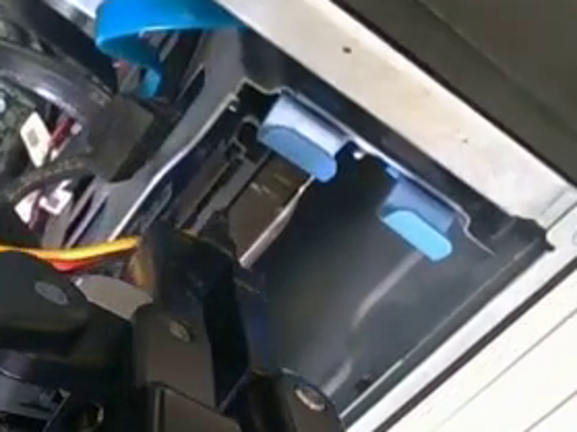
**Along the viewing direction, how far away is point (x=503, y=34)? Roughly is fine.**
144 millimetres

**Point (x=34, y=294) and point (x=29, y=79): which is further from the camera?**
point (x=29, y=79)

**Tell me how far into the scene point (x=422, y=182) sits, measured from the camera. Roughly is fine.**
173 millimetres

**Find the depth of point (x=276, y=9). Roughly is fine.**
139 millimetres

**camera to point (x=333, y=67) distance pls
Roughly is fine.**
144 millimetres

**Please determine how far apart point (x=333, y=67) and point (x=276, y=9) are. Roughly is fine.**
14 millimetres

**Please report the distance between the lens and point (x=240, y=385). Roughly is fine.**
130 millimetres

